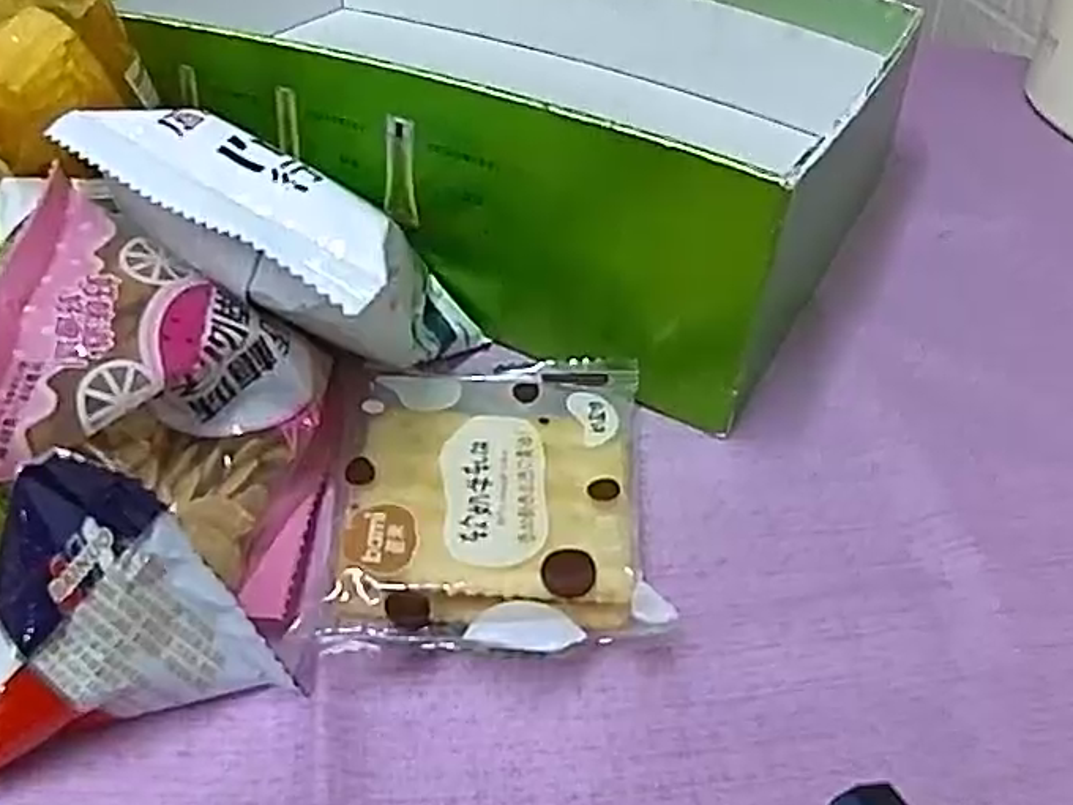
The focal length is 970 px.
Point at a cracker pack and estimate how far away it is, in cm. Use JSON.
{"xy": [488, 507], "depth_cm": 18.0}
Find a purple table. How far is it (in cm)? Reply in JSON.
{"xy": [762, 720], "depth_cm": 16.4}
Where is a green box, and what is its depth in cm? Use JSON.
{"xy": [605, 217], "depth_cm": 19.5}
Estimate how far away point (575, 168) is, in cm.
19.1
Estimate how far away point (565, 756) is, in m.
0.160
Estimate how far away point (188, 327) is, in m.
0.172
